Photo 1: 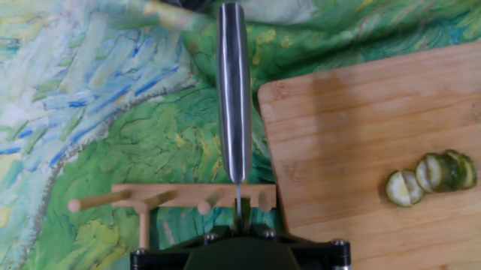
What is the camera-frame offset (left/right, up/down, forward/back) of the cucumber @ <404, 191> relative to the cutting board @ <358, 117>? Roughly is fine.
Right 0.04 m, down 0.07 m and back 0.01 m
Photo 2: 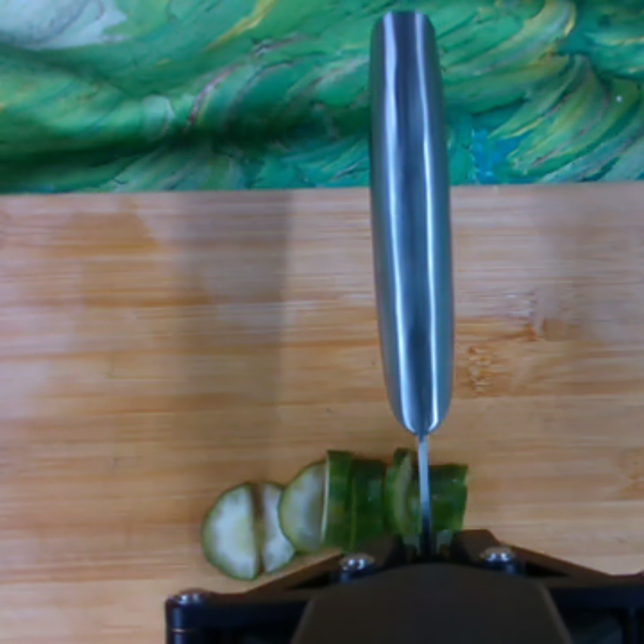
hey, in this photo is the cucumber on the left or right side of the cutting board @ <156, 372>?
Right
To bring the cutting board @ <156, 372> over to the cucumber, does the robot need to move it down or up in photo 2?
Down
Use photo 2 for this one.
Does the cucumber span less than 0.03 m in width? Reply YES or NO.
YES
